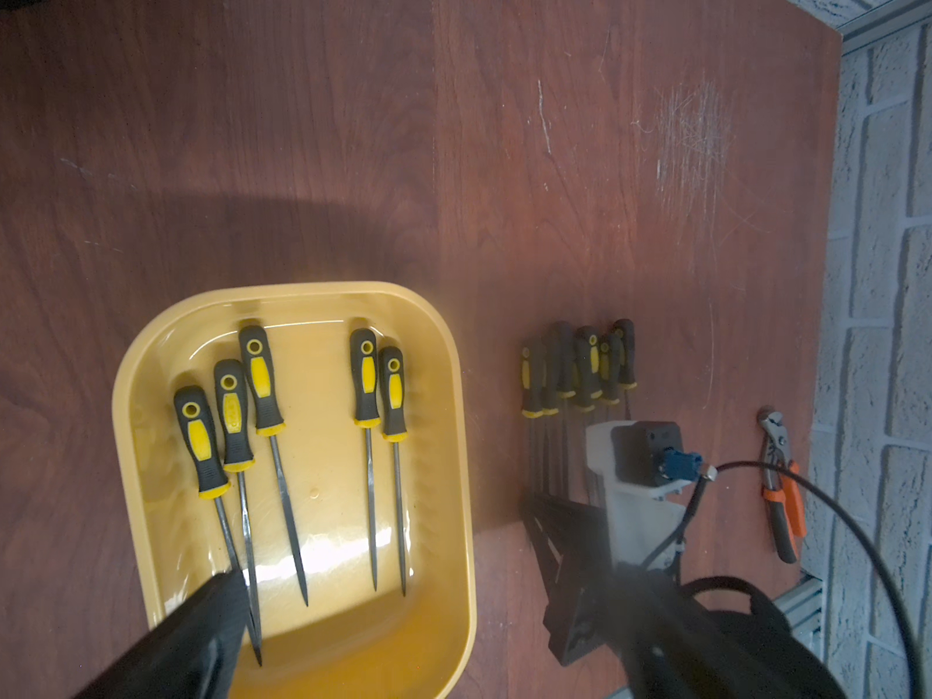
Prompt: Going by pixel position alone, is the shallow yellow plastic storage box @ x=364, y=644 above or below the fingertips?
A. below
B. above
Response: A. below

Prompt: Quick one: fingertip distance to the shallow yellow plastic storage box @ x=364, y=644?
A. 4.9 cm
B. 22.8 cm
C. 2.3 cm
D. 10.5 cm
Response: B. 22.8 cm

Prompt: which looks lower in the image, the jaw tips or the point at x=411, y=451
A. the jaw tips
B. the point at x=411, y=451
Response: A. the jaw tips

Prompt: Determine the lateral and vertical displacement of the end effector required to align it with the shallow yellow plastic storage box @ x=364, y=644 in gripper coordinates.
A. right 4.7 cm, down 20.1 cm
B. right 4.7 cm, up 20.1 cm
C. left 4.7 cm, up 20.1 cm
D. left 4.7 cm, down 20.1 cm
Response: D. left 4.7 cm, down 20.1 cm

